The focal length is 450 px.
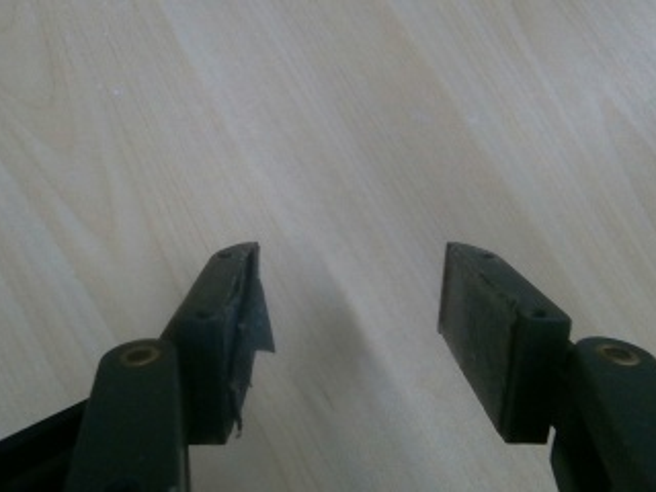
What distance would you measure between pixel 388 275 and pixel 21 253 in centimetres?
10.8

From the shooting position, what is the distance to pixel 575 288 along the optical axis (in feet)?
0.536

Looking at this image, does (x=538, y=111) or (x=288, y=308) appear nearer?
(x=288, y=308)

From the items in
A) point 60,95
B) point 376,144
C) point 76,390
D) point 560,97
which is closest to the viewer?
point 76,390

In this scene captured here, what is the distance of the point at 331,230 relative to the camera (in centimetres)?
14.7

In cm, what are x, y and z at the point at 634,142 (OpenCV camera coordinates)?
(12.4, -4.2, 18.3)

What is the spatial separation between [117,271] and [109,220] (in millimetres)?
16

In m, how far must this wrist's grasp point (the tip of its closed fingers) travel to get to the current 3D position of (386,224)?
0.045

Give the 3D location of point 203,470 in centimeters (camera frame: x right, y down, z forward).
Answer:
(-3.3, 6.0, 11.7)

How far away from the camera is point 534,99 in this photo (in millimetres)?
178

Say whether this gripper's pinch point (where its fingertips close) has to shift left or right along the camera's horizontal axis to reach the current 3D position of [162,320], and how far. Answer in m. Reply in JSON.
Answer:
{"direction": "left", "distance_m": 0.051}

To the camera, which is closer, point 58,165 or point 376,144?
point 58,165

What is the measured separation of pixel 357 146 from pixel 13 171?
107mm

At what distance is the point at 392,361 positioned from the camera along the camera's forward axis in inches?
5.55

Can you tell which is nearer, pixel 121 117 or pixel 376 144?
pixel 121 117

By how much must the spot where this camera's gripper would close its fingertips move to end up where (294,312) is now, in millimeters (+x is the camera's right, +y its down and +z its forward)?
(-15, 14, 25)

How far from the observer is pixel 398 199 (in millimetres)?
156

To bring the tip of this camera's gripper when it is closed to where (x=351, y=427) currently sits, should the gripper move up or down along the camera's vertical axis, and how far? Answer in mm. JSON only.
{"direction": "down", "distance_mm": 47}

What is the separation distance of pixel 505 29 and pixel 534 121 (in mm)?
41

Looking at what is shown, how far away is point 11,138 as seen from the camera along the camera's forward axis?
4.92 inches

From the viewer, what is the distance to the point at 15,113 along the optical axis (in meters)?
0.127

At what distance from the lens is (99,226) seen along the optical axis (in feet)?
0.413

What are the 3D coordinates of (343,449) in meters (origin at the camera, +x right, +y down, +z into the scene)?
(0.004, 0.060, 0.130)

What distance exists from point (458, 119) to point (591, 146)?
0.186 feet

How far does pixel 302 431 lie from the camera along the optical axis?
128 millimetres

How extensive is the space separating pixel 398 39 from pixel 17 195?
14.0 centimetres

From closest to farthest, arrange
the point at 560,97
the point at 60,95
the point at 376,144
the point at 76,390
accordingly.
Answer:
1. the point at 76,390
2. the point at 60,95
3. the point at 376,144
4. the point at 560,97
